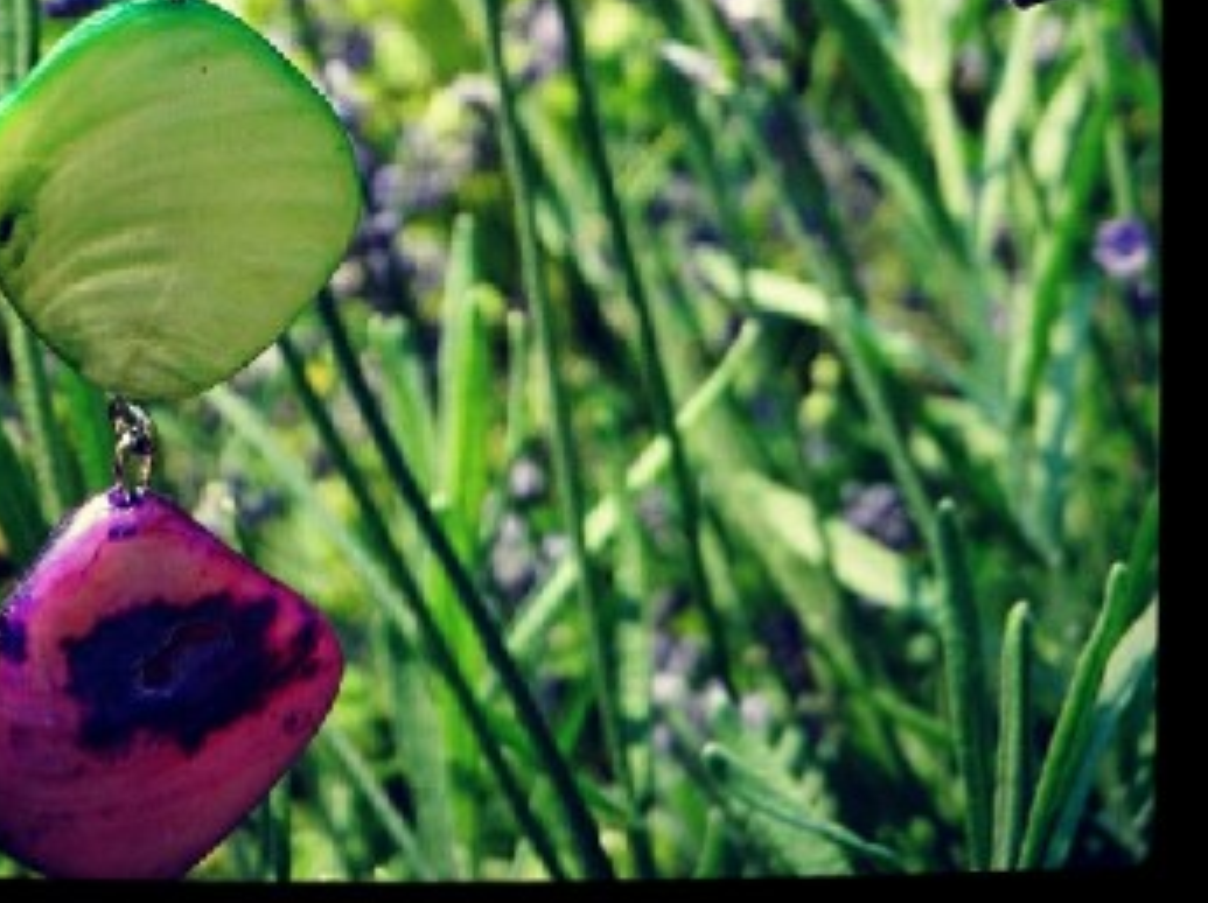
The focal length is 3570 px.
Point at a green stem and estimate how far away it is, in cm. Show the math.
Pixel: (467, 596)
Edge pixels: (320, 295), (607, 869)
Apparent size = sqrt((607 - 320)^2 + (869 - 295)^2) = 642 px
Real size: about 3.8 cm
Distance = focal length * real size / apparent size = 3570 * 3.8 / 642 = 21.1 cm
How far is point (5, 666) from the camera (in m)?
0.182
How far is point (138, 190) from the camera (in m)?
0.180
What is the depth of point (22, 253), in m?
0.180
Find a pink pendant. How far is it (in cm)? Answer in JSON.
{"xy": [124, 698], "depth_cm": 18.4}
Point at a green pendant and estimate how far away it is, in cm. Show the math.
Pixel: (159, 194)
Edge pixels: (71, 362), (246, 26)
Apparent size = sqrt((246 - 71)^2 + (362 - 26)^2) = 379 px
Real size: about 1.9 cm
Distance = focal length * real size / apparent size = 3570 * 1.9 / 379 = 17.9 cm
